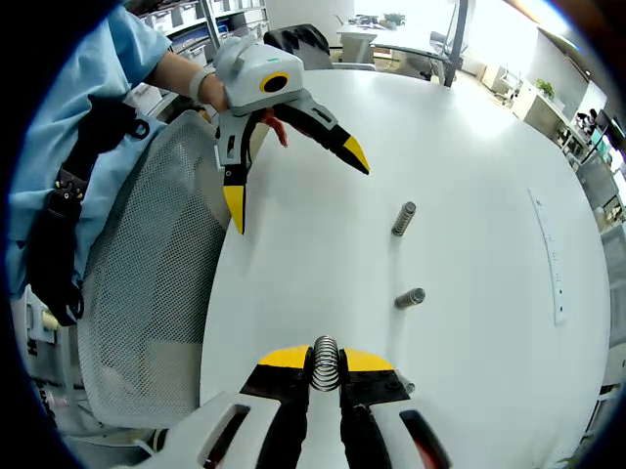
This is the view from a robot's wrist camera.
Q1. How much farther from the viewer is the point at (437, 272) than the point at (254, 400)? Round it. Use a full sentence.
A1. The point at (437, 272) is farther from the camera than the point at (254, 400) by 17 cm.

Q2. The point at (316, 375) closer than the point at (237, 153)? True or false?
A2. True.

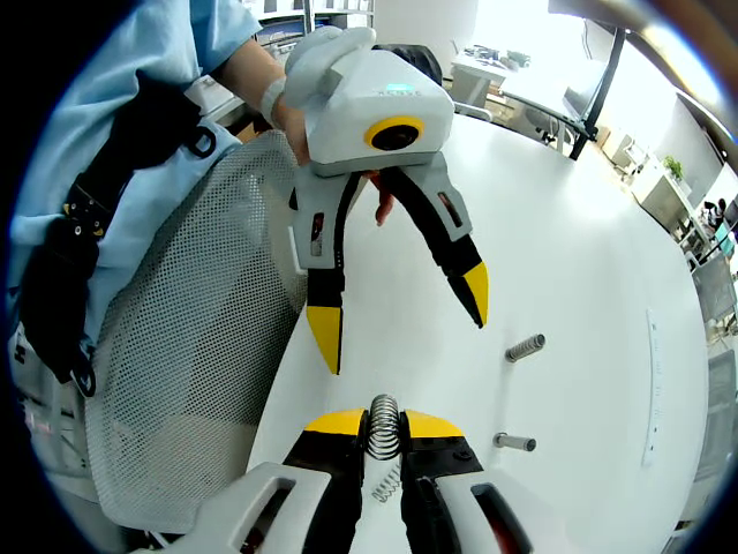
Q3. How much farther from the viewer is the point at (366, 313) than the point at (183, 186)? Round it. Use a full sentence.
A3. The point at (366, 313) is farther from the camera than the point at (183, 186) by 11 cm.

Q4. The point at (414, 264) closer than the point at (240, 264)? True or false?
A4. False.

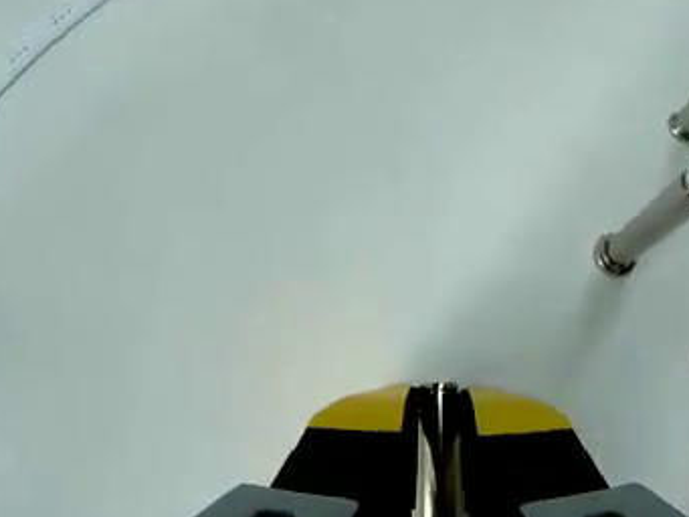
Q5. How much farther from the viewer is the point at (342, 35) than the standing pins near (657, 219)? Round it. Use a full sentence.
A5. The point at (342, 35) is farther from the camera than the standing pins near (657, 219) by 9 cm.

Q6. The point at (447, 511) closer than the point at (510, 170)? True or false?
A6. True.

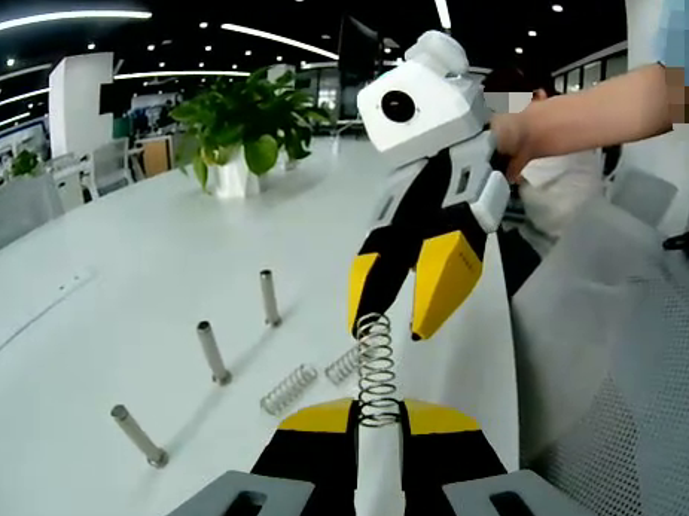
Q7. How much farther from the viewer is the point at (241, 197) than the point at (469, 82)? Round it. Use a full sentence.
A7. The point at (241, 197) is farther from the camera than the point at (469, 82) by 54 cm.

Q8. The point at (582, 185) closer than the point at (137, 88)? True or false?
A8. True.

